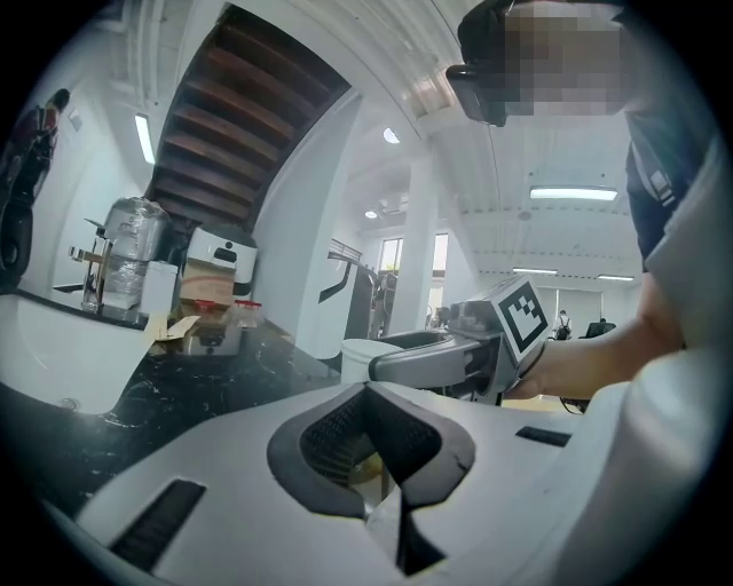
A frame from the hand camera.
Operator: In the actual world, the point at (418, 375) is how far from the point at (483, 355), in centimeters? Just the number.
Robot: 6.6
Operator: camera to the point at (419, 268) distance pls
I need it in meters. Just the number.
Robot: 1.389
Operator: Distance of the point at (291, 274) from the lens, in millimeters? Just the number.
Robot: 946
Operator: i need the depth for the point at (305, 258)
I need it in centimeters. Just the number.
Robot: 88.2
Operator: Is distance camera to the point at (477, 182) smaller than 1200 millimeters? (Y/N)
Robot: N
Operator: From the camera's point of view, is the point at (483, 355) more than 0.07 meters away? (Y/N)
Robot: Y
